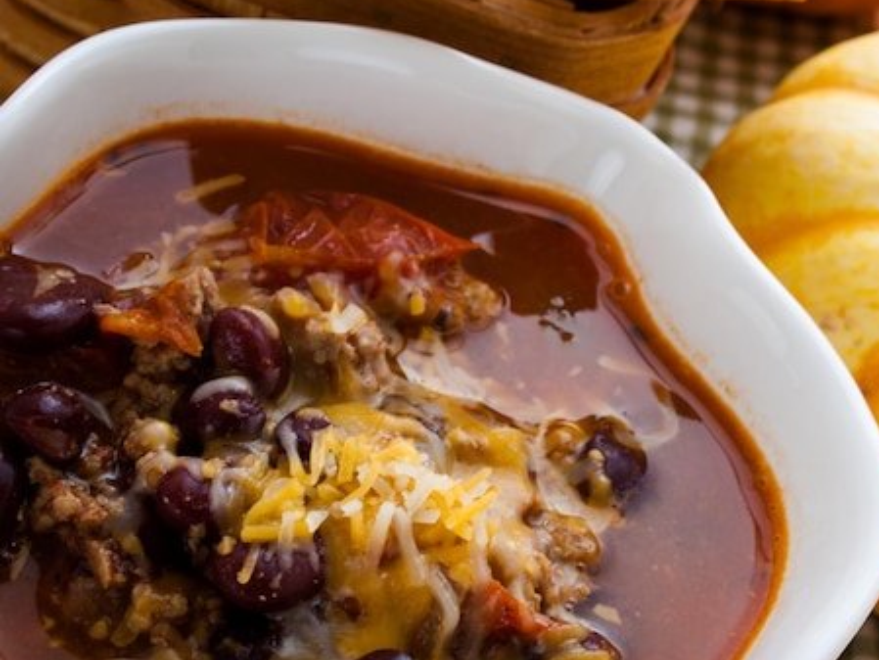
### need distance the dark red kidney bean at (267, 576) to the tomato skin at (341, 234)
6.2 centimeters

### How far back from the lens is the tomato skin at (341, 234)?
31.9 centimeters

